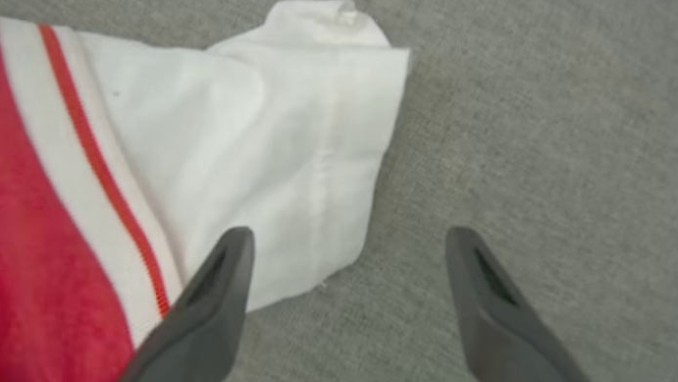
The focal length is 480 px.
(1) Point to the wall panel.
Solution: Can't see any wall panel.
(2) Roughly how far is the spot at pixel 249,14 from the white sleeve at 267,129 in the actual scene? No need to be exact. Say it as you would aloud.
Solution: Five centimetres.
